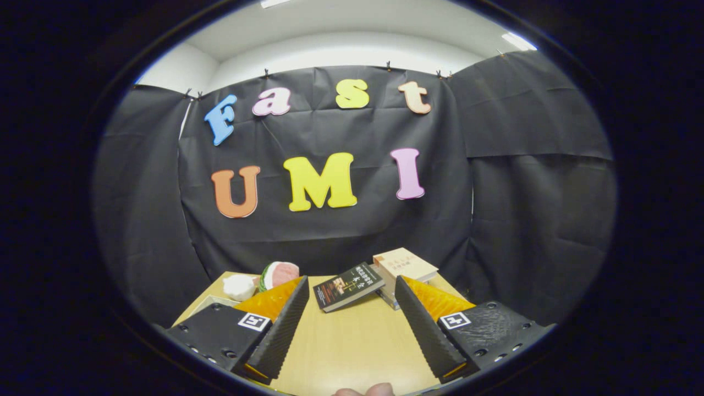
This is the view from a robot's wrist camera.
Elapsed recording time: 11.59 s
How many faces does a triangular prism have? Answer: A triangular prism has five faces.
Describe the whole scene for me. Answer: A fisheye view looks over a light wooden table with two books and a couple of soft-looking white and pink objects on it. Two black gripper jaws with orange parts and square markers reach in from the sides. Behind the table, black cloth hangs as a backdrop with colourful letters on it.
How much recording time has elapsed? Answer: 11.59 s
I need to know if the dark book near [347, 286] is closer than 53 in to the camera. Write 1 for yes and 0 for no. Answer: 1
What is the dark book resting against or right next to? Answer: A lighter, cream-coloured book.
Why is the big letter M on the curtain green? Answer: It isn't green; the M is yellow.
